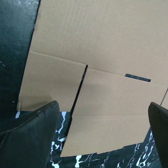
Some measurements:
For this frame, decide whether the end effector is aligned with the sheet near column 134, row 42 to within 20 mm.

no

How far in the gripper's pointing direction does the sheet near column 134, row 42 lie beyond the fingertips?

8.4 cm

